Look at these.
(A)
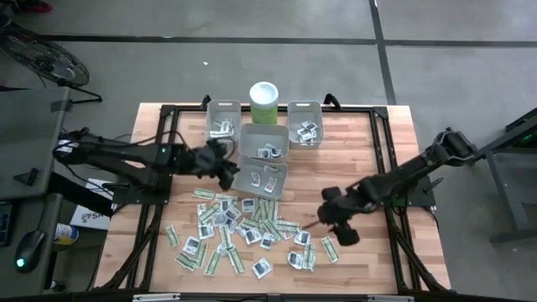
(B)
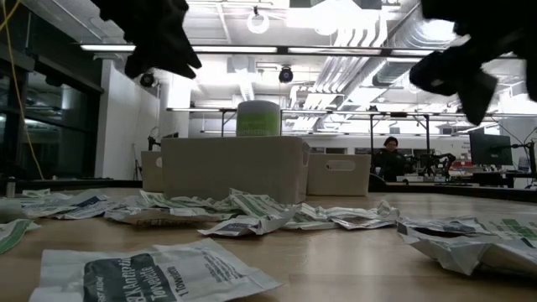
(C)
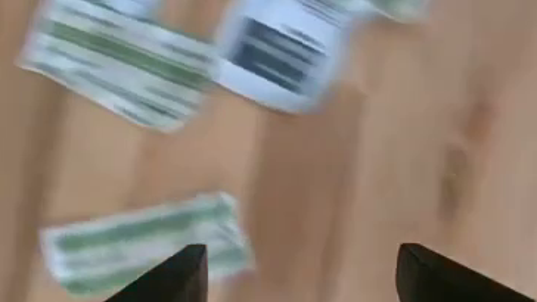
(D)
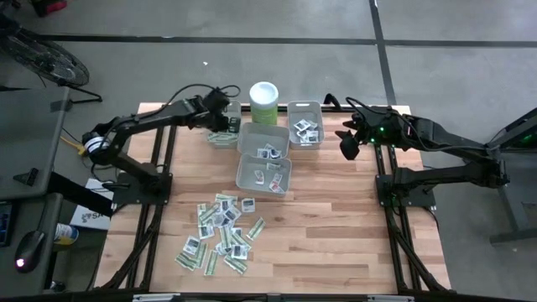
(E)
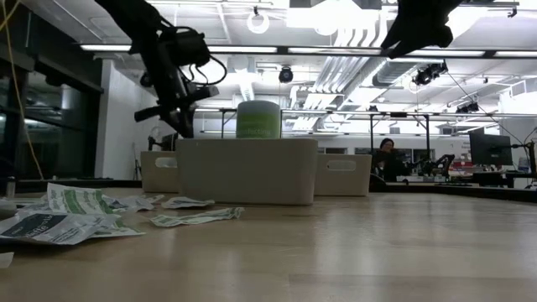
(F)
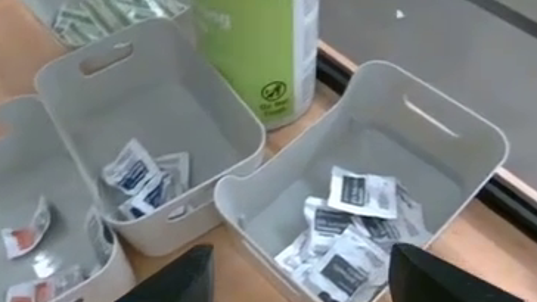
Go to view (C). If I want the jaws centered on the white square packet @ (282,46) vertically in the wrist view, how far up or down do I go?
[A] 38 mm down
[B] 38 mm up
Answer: [B]
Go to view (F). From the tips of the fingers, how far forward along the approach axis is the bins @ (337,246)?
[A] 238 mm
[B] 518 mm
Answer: [A]
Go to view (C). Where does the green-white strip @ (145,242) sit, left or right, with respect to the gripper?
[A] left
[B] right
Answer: [A]
